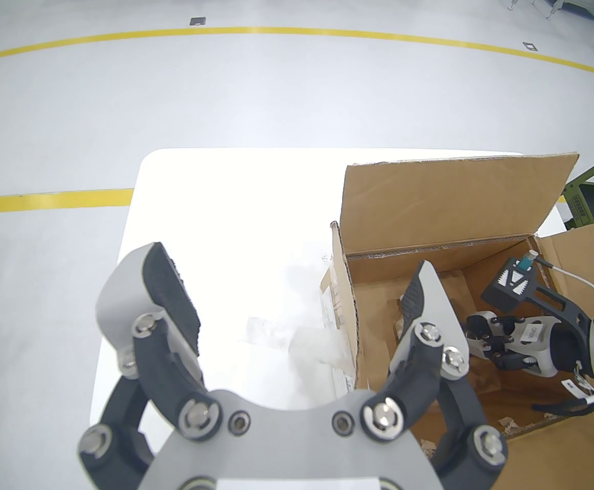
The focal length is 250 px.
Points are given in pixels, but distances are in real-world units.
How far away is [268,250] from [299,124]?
122.3 centimetres

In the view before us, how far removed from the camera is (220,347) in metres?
0.413

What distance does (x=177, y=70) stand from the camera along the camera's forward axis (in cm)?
158.9

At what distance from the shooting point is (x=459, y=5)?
2251mm

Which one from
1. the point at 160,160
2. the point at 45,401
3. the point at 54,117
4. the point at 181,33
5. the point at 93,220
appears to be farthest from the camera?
the point at 181,33

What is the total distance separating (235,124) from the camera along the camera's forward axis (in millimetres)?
1434

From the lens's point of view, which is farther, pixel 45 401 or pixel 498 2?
pixel 498 2

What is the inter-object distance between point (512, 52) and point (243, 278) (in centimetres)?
307.3

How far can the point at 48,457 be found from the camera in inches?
30.30

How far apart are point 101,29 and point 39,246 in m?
1.834

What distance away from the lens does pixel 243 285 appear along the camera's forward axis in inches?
17.98

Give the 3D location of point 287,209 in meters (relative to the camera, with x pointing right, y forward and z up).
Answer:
(-0.019, 0.523, 0.075)

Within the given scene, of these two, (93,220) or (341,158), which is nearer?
(341,158)

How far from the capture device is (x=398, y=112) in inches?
61.74

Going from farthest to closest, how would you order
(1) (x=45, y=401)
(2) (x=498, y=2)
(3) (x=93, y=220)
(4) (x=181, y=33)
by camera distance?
(2) (x=498, y=2) > (4) (x=181, y=33) > (3) (x=93, y=220) > (1) (x=45, y=401)

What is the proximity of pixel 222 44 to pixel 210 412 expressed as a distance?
7.495ft

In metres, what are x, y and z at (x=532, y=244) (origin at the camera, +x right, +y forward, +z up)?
(0.349, 0.346, 0.001)

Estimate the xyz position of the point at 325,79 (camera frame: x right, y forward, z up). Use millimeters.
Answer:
(192, 1637, 1111)

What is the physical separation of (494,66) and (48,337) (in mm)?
3353

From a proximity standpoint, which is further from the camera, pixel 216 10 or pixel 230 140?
pixel 216 10

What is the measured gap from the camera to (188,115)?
144.2 cm

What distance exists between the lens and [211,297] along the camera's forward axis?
0.444 metres

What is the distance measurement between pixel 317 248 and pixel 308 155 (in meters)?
0.235
